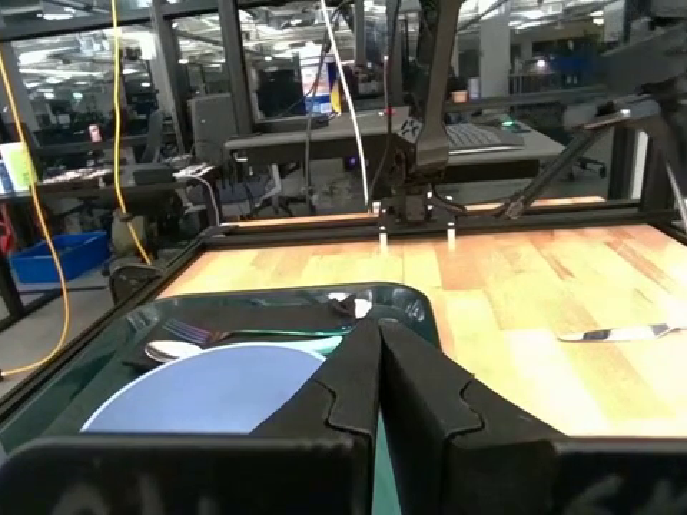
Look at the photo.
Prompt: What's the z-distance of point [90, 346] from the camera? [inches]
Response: About 19.8 in.

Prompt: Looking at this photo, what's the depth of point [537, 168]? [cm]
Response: About 106.9 cm.

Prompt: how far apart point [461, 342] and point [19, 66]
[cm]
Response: About 536.2 cm.

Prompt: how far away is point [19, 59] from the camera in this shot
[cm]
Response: About 431.3 cm.

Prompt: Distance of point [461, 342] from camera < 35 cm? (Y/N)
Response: N.

